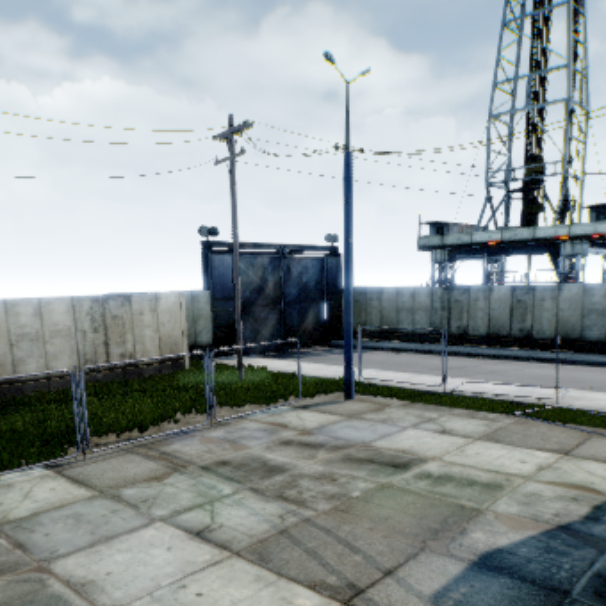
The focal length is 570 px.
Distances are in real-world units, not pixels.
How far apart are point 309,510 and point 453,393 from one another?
11424 millimetres

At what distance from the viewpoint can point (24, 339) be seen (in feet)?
65.8

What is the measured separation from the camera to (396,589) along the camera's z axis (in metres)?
6.89

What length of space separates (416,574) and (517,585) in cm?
129

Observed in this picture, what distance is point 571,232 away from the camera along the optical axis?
3831cm

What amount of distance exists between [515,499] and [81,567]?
7.38 m

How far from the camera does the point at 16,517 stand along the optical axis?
370 inches

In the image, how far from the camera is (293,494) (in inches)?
405

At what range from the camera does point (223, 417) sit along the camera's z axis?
17.4 metres

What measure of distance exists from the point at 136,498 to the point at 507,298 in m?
26.6

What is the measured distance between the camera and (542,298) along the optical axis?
3103cm

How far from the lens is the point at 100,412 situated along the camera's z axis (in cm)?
1728

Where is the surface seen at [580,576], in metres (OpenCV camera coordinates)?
(3.69, 3.65, 7.15)

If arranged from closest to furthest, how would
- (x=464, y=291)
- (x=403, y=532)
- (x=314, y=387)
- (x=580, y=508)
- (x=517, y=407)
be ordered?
(x=403, y=532) < (x=580, y=508) < (x=517, y=407) < (x=314, y=387) < (x=464, y=291)

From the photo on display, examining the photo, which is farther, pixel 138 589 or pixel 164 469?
pixel 164 469

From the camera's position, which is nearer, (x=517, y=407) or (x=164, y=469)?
(x=164, y=469)

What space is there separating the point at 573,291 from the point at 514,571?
25.5m

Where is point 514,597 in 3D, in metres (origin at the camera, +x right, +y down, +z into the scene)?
(2.64, 3.68, 6.65)

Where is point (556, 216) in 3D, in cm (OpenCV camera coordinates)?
(1742, -553, 4129)

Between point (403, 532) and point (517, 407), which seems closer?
point (403, 532)

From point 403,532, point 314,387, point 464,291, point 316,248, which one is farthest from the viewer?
point 316,248

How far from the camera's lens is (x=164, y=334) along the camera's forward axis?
24449mm

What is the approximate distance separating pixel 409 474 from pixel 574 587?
461cm
